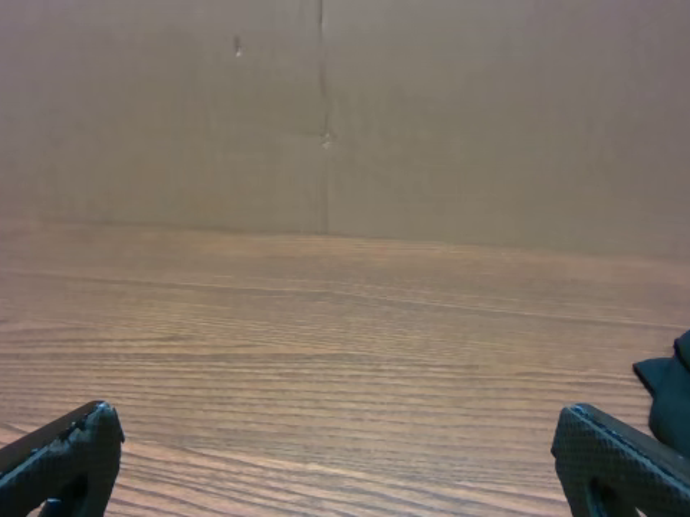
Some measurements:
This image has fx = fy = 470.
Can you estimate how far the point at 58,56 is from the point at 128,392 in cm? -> 45.7 cm
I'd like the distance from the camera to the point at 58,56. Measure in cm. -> 57.2 cm
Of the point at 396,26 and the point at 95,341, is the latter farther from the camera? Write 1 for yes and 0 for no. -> 0
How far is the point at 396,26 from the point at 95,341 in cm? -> 44.7 cm
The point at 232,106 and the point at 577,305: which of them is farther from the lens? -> the point at 232,106
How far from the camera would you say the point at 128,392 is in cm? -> 36.2 cm
